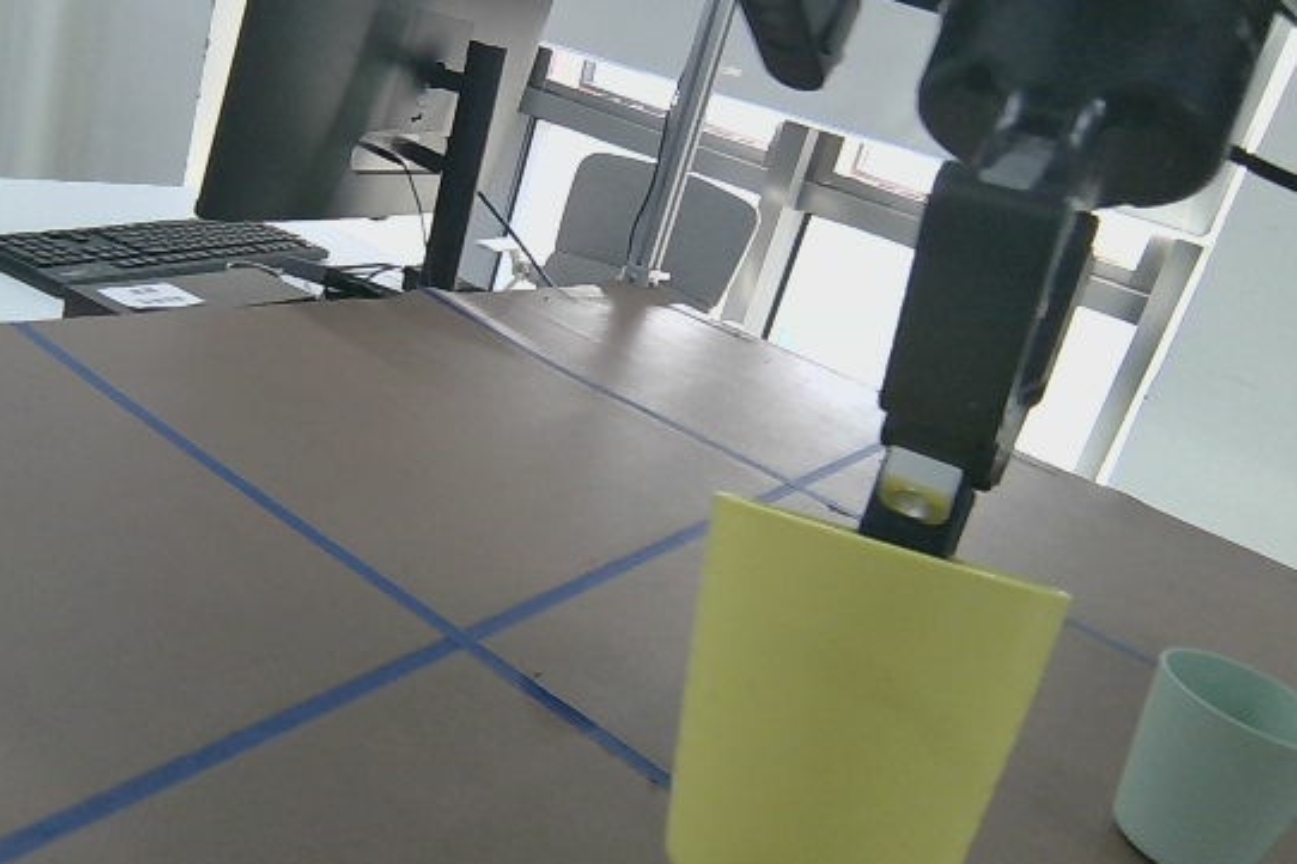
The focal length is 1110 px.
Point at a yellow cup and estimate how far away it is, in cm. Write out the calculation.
Location: (862, 676)
Edge pixels: (685, 700), (993, 789)
Size in pixels = √((993 - 685)² + (789 - 700)²) = 321 px
Actual size ≈ 6.9 cm
Distance from the camera = focal length × actual size / size in pixels = 1110 × 6.9 / 321 = 23.9 cm
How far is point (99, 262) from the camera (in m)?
1.142
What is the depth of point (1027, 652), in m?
0.236
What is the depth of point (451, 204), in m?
1.152
